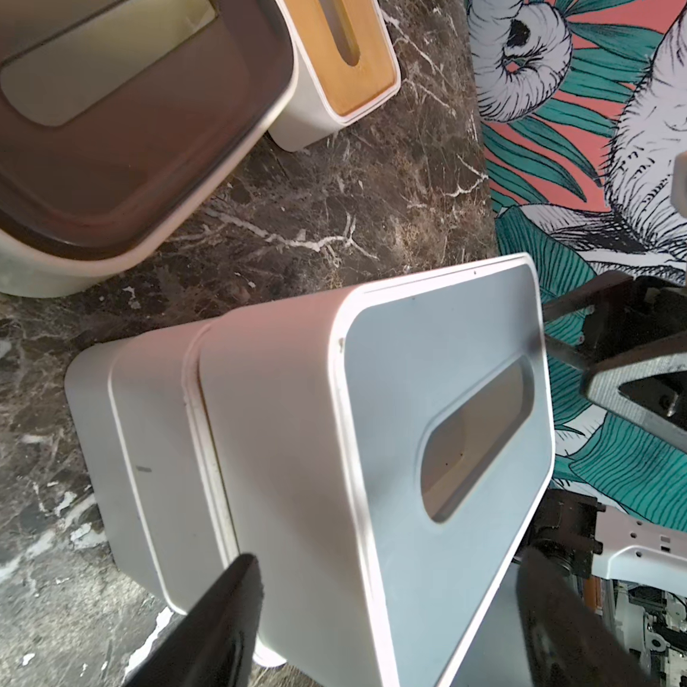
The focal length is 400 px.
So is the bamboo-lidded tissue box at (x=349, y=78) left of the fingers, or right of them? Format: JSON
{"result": "left"}
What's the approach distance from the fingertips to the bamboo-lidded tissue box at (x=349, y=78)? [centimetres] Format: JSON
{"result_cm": 29.2}
